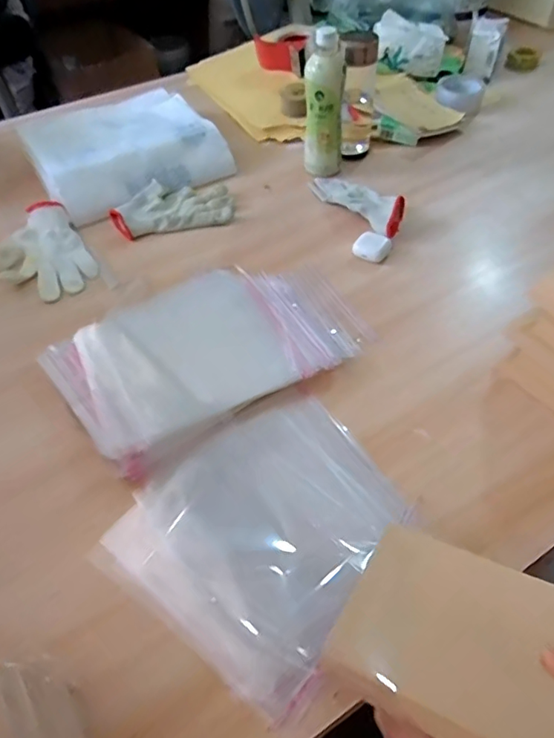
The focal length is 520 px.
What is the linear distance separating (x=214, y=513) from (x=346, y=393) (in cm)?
19.7

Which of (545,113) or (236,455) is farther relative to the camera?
(545,113)

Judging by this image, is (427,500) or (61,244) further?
(61,244)

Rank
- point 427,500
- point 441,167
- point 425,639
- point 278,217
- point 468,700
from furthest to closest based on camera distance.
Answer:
point 441,167 > point 278,217 > point 427,500 > point 425,639 > point 468,700

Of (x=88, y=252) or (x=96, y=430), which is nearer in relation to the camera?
(x=96, y=430)

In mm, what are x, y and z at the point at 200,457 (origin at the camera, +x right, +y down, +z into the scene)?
(-81, 93, 540)

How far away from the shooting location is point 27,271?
2.417 feet

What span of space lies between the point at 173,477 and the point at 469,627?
300 millimetres

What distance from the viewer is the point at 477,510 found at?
1.656ft

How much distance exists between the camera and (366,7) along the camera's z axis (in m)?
1.16

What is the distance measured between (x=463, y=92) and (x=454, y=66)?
19.8 centimetres

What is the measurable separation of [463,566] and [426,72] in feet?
3.44

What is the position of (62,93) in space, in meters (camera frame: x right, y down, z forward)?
(-0.947, -1.215, 2.268)

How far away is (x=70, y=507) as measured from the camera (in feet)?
1.88

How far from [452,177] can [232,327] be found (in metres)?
0.55

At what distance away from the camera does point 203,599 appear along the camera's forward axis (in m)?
0.47

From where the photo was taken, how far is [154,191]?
0.83 meters

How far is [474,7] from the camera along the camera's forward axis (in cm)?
122.0

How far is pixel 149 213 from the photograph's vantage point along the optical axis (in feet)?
2.65

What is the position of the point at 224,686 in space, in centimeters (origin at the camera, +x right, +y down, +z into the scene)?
(-4.3, 26.2, 42.4)

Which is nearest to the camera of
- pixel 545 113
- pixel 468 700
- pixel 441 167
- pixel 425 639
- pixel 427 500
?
pixel 468 700

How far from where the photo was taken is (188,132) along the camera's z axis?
88.7cm

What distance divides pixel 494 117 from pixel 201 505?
0.93 m
